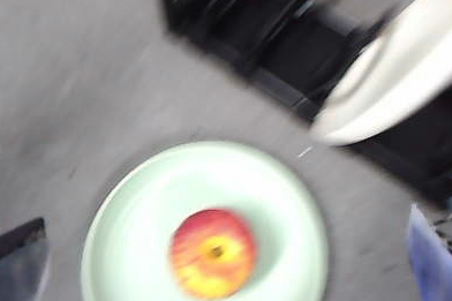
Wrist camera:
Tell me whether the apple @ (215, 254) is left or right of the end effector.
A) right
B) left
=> B)
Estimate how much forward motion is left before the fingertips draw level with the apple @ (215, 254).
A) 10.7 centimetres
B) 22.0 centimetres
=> B)
